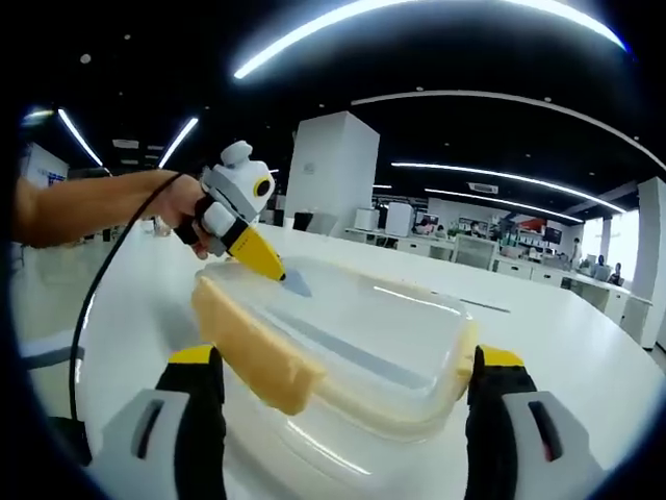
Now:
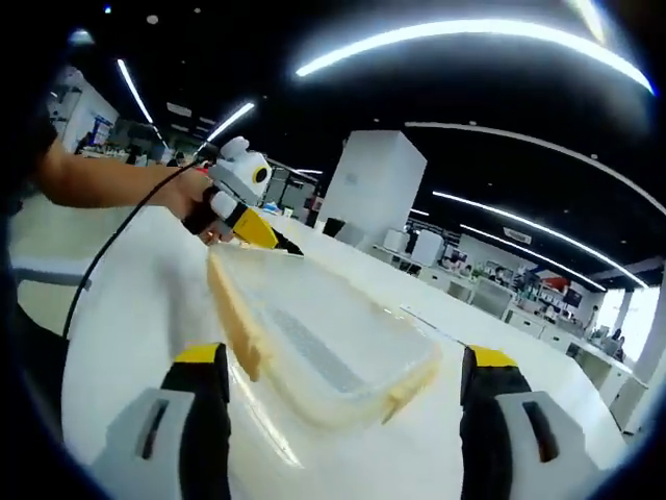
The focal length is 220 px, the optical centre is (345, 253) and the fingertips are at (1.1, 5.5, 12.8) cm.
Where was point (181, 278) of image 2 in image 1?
[171, 309]
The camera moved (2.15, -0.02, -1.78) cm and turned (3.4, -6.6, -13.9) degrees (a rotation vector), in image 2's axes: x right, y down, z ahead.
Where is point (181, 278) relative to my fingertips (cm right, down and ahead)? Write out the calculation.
Match in image 1: (171, 309)
Lens distortion: too large to triangulate
Estimated depth ≈ 24.1 cm
Right of the camera ≈ -22.6 cm
Down from the camera ≈ 3.4 cm
From the fingertips = (right, down, depth) − fingertips = (-22.6, 3.4, 24.1) − (1.1, 5.5, 12.8) = (-23.7, -2.1, 11.3) cm
If I closed now, would that point be between the fingertips? no
